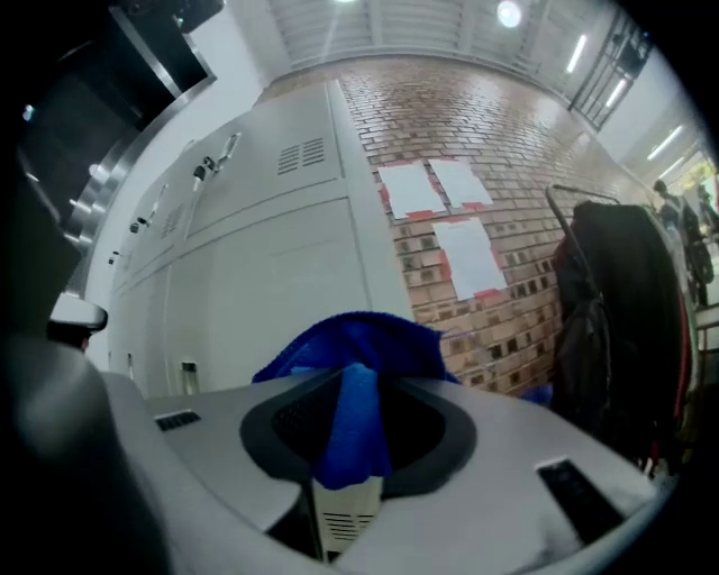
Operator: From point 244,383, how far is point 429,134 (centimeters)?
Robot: Roughly 122.6 centimeters
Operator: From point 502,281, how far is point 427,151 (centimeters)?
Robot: Roughly 71.2 centimeters
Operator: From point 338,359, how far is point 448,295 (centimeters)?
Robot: Roughly 51.6 centimeters
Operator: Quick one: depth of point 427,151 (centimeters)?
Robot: Roughly 69.4 centimeters
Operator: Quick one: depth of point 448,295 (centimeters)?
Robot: Roughly 52.7 centimeters
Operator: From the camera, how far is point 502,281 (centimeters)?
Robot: Roughly 51.2 centimeters
